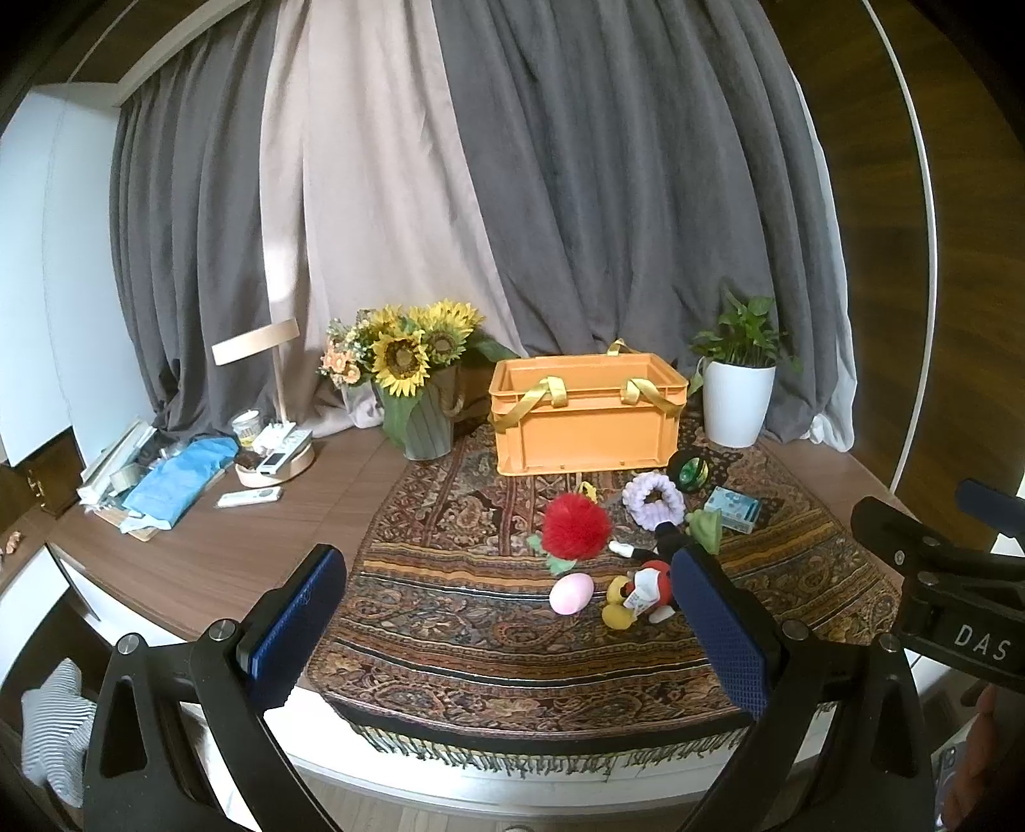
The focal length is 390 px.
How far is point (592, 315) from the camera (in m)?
0.731
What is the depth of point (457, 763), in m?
0.243
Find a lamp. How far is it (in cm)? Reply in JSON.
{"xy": [257, 342], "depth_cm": 56.1}
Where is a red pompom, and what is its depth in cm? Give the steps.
Position in the image: (574, 525)
Edge pixels: (569, 560), (584, 494)
Apparent span = √((584 − 569)² + (560 − 494)²) = 68 px
Physical span ≈ 7.5 cm
Distance = focal length × physical span ÷ apparent span = 390 × 7.5 ÷ 68 = 43.0 cm
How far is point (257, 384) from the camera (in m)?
0.840
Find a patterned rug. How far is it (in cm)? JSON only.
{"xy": [462, 614], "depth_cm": 37.7}
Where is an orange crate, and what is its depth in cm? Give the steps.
Position in the image: (587, 416)
Edge pixels: (489, 419), (684, 407)
Apparent span = √((684 − 489)² + (419 − 407)²) = 195 px
Physical span ≈ 29.2 cm
Distance = focal length × physical span ÷ apparent span = 390 × 29.2 ÷ 195 = 58.4 cm
